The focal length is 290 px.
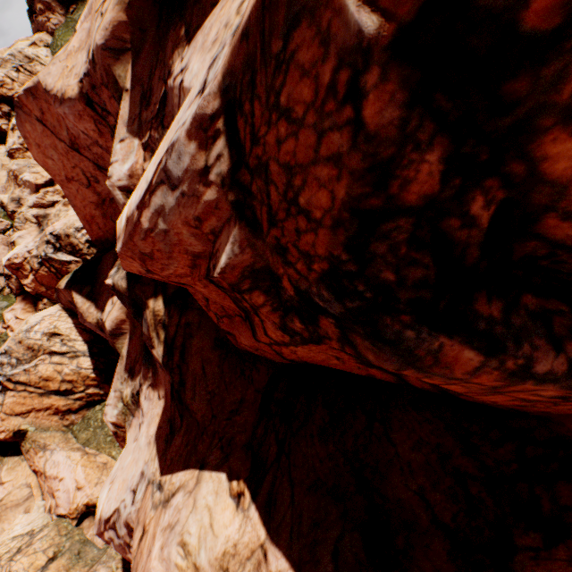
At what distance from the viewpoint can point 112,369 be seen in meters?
27.4

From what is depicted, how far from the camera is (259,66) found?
12.9ft

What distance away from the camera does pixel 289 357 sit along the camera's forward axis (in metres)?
8.43

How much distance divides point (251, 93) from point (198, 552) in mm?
11060

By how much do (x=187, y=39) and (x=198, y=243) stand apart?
24.9 ft

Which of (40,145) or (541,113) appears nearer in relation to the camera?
(541,113)

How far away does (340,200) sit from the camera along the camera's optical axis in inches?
139

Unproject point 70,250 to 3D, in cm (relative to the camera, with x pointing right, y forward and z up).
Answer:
(-2219, 2941, 363)

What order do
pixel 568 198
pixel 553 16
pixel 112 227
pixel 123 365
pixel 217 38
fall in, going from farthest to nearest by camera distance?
pixel 112 227 > pixel 123 365 > pixel 217 38 > pixel 568 198 > pixel 553 16

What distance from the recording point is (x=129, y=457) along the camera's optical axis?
15492 mm

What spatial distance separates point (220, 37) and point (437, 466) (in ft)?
37.1

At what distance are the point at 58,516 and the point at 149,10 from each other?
32.6 meters

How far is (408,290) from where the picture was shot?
12.9 ft

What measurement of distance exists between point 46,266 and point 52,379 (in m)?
11.6

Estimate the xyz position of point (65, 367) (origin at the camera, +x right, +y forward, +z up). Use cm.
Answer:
(-1984, 2575, -736)

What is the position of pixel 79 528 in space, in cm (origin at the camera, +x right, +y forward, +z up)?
(-1526, 2109, -1790)

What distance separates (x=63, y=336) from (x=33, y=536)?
49.1ft

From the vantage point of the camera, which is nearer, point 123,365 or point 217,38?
point 217,38

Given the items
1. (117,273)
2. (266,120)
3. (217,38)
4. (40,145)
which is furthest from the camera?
(40,145)

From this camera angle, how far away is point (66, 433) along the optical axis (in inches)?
1014

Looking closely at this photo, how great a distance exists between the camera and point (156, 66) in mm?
11297

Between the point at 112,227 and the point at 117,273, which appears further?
the point at 112,227

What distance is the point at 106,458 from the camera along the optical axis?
2414 centimetres
